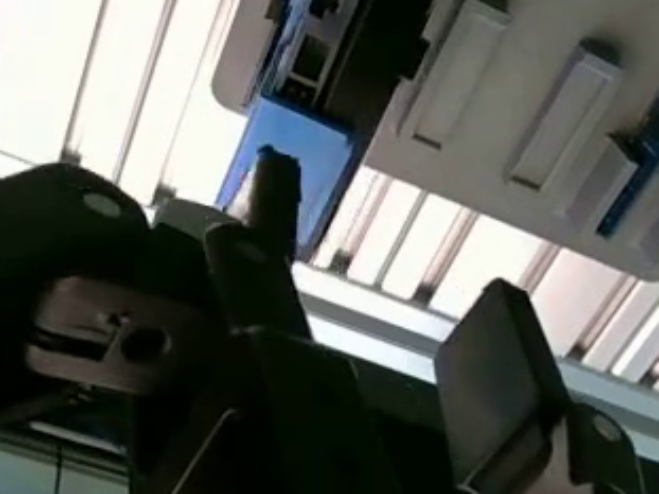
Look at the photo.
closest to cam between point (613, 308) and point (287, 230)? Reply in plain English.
Between point (287, 230) and point (613, 308), the nearer to the camera turns out to be point (287, 230).
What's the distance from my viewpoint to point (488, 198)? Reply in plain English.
The camera is separated from point (488, 198) by 33.8 centimeters.
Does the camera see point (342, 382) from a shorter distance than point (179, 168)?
yes
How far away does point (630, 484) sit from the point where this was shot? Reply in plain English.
The depth of point (630, 484) is 11.2 centimeters.
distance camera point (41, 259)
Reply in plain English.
Point (41, 259) lies at roughly 9.6 centimeters from the camera.
